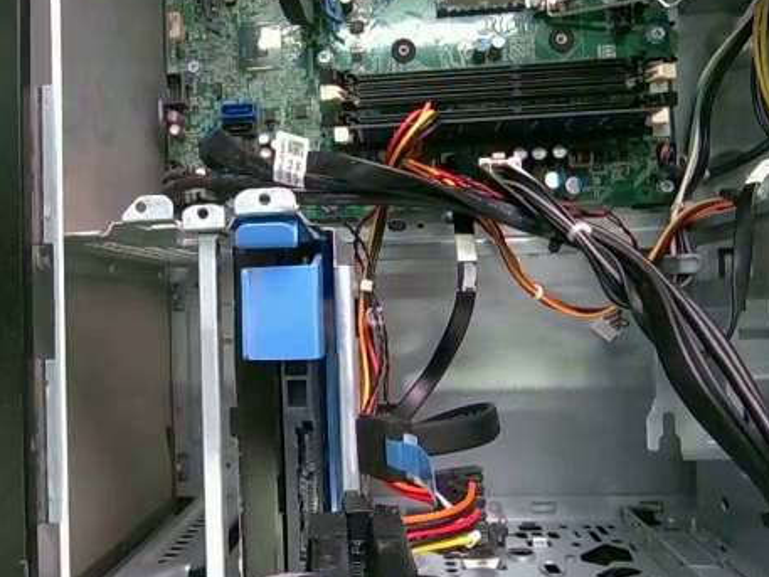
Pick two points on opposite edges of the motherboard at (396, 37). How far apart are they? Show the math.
Real size ≈ 24.3 cm
Edges: (167, 37), (672, 37)
Size in pixels = 672 - 167 = 505 px
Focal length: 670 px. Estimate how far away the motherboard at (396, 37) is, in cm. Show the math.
Distance = focal length * real size / size in pixels = 670 * 24.3 / 505 = 32.2 cm
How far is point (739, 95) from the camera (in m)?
0.310
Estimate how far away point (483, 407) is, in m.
0.189
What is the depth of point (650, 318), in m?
0.228
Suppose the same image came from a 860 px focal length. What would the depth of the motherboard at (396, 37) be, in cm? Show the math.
Distance = focal length * real size / size in pixels = 860 * 24.3 / 505 = 41.4 cm
